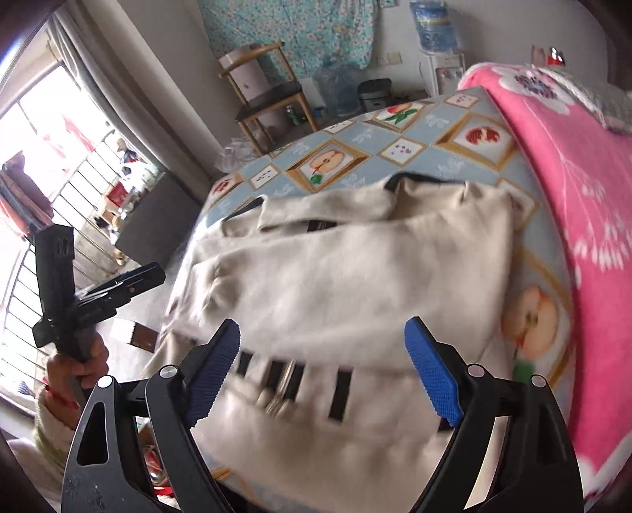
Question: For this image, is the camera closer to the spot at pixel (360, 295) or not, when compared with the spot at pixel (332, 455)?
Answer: no

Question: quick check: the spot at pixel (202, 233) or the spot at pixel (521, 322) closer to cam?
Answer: Comparing the spot at pixel (202, 233) and the spot at pixel (521, 322), the smaller distance from the camera belongs to the spot at pixel (521, 322).

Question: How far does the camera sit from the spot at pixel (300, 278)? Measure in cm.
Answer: By my estimate, the spot at pixel (300, 278) is 30.2 cm from the camera.

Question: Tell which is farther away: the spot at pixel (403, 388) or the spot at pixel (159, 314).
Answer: Out of the spot at pixel (403, 388) and the spot at pixel (159, 314), the one further from the camera is the spot at pixel (159, 314).

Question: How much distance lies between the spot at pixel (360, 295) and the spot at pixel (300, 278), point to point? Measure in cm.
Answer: The spot at pixel (300, 278) lies at a distance from the spot at pixel (360, 295) of about 8.4 cm.

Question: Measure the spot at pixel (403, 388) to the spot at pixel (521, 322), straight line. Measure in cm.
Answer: The Euclidean distance from the spot at pixel (403, 388) to the spot at pixel (521, 322) measures 13.4 cm.

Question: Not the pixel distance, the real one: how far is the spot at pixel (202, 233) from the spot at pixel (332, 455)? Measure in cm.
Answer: The spot at pixel (202, 233) and the spot at pixel (332, 455) sit about 43.5 cm from each other.

